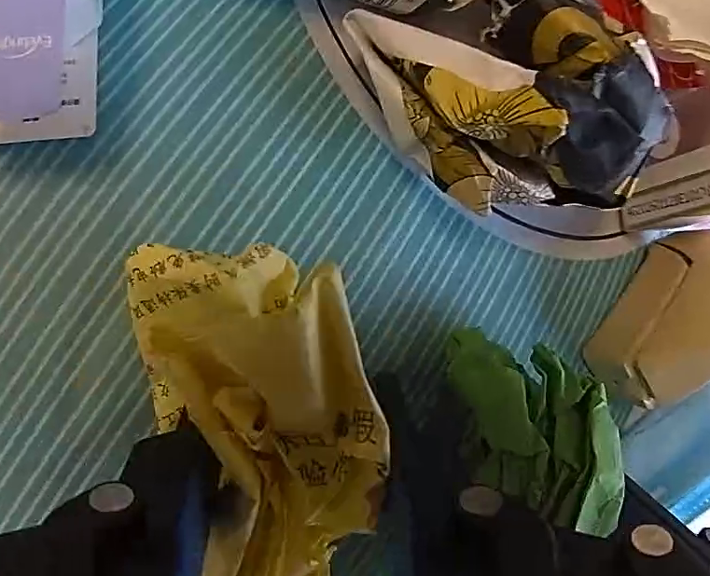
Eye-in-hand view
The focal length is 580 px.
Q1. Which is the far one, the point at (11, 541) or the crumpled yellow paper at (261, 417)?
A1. The more distant is the crumpled yellow paper at (261, 417).

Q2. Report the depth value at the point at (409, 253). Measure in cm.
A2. It's about 15.5 cm away.

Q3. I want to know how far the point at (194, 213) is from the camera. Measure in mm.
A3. It's about 132 mm away.

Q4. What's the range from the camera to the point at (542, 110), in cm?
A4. Close to 10.4 cm.

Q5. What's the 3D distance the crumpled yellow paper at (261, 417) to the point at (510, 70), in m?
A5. Roughly 0.086 m.

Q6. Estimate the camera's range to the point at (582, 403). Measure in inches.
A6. Roughly 5.3 in.

